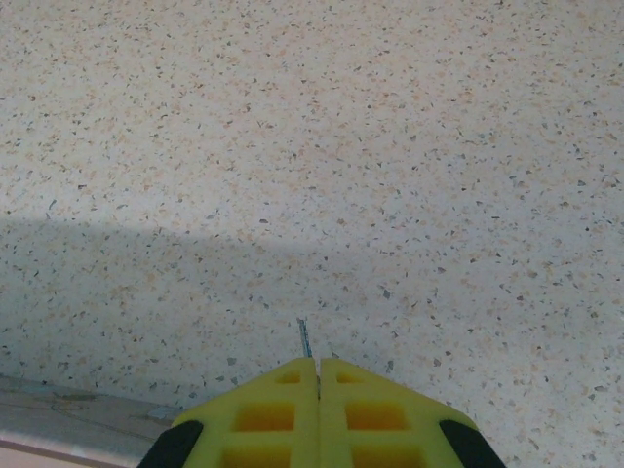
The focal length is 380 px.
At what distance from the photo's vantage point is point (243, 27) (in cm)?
24.3

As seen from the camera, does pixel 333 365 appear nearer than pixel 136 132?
Yes

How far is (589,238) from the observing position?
17.7cm

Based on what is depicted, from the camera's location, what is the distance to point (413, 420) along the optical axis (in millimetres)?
64

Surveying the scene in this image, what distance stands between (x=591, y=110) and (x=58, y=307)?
0.968ft

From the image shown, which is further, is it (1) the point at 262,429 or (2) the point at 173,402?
(2) the point at 173,402

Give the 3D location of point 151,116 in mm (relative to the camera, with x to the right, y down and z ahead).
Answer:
(-97, -73, 228)

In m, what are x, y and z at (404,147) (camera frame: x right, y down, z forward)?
(0.048, -0.048, 0.203)

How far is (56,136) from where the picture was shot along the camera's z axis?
23.0cm

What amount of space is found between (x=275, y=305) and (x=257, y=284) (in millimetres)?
14

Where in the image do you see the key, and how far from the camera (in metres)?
(304, 337), 0.176 metres

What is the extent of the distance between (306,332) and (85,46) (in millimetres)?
241

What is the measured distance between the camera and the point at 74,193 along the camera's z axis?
0.706 feet

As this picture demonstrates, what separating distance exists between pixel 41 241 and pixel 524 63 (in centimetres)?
28.6

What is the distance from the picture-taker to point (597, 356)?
0.16m

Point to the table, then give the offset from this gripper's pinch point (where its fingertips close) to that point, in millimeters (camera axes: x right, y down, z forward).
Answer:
(312, 146), offset (-2, -84, 116)

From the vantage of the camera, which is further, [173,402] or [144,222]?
[144,222]

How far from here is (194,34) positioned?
0.25 meters

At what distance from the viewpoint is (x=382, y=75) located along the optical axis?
220 mm
